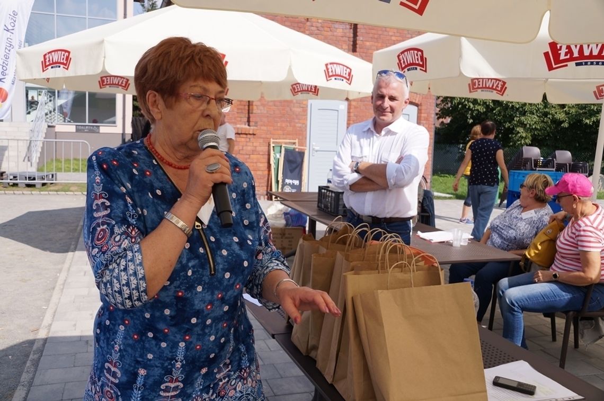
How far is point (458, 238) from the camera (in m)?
4.668
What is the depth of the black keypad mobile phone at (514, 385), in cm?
203.5
